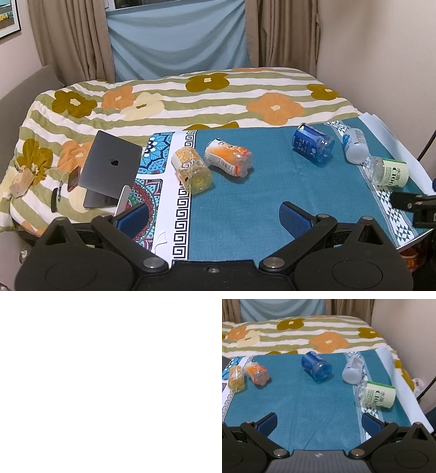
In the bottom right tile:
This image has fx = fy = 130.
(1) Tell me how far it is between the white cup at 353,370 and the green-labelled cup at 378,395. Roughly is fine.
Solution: 11 centimeters
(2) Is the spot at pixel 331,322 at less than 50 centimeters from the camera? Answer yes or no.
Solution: No
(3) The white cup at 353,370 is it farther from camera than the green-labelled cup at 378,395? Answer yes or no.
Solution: Yes
